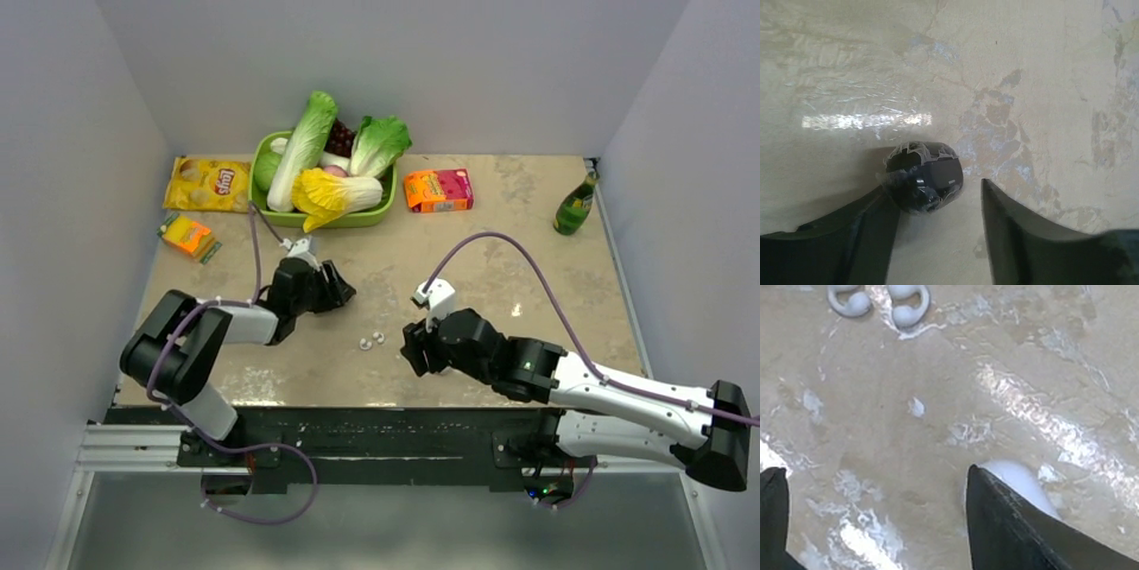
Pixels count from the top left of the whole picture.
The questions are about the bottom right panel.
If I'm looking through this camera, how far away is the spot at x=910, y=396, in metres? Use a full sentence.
In this image, the depth of the spot at x=910, y=396 is roughly 0.298 metres.
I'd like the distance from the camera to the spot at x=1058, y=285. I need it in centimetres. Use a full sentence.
Along the camera's viewing axis, the spot at x=1058, y=285 is 30.2 centimetres out.
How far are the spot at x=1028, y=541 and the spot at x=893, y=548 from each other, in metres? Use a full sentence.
Measured point to point, the spot at x=1028, y=541 and the spot at x=893, y=548 are 0.208 metres apart.
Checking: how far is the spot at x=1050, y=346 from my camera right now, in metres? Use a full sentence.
In camera coordinates, the spot at x=1050, y=346 has a depth of 0.299 metres.
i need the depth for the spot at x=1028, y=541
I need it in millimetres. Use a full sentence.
The camera sees the spot at x=1028, y=541 at a depth of 94 millimetres.
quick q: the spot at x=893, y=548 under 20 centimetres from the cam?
no
